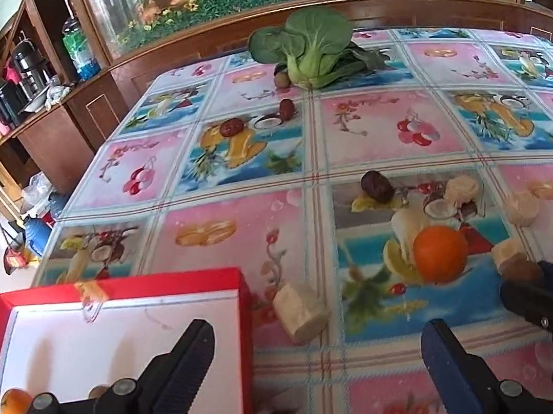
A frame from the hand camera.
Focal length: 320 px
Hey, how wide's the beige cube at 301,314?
24 mm
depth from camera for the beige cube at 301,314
161 mm
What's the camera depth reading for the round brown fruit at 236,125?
314 mm
